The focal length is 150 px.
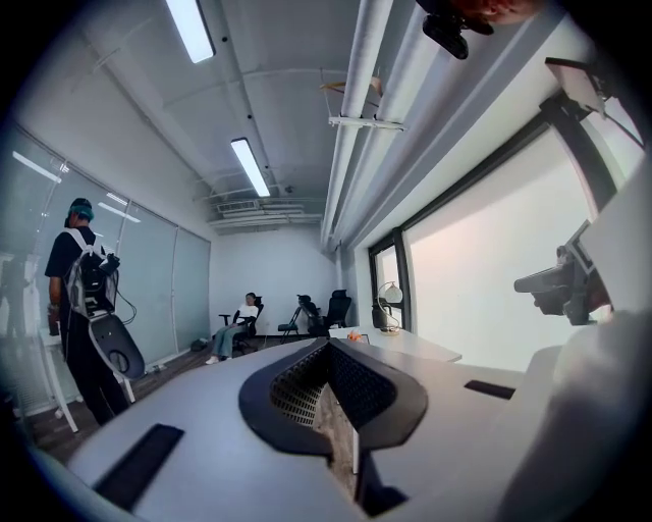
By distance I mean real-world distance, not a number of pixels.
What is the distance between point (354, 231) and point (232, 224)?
2804 mm

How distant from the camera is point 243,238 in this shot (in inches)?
142.23

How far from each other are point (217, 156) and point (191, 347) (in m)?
3.645

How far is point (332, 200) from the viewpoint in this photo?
4.780ft

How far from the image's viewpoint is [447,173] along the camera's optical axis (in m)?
0.751

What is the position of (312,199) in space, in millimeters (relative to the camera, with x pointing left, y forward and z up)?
(311, 3337, 1445)

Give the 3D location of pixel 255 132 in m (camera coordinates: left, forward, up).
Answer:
(1.046, 1.758, 1.942)

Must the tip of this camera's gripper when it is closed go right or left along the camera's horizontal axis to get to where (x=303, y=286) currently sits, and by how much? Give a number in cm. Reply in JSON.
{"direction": "left", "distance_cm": 54.6}

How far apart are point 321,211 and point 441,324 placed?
3203 millimetres

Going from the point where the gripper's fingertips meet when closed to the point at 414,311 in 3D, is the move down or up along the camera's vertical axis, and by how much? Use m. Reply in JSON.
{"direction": "down", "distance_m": 0.480}

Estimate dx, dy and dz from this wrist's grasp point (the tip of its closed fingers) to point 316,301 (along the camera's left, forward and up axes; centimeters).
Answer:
(23.4, 344.3, -84.8)

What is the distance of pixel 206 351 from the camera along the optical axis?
2.312 meters

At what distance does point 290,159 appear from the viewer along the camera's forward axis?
2.295 meters

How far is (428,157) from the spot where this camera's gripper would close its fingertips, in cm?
114.3

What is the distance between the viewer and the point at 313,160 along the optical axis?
235.7 centimetres

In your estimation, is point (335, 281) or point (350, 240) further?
point (335, 281)

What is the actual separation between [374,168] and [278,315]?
3407mm

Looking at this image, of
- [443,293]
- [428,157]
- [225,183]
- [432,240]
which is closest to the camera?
[428,157]

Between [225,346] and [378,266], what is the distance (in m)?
2.772

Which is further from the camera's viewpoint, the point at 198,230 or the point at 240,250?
the point at 240,250

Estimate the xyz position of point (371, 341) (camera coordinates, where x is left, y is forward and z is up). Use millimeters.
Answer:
(-327, 1020, -564)

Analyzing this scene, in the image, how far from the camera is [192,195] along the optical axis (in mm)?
2511

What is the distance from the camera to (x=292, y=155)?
2208 mm

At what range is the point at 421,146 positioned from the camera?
2.566 feet

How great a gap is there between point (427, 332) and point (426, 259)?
0.738 meters

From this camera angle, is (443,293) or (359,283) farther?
(359,283)

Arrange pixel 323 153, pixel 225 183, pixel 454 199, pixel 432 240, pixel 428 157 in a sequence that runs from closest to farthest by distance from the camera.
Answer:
pixel 428 157
pixel 454 199
pixel 432 240
pixel 323 153
pixel 225 183
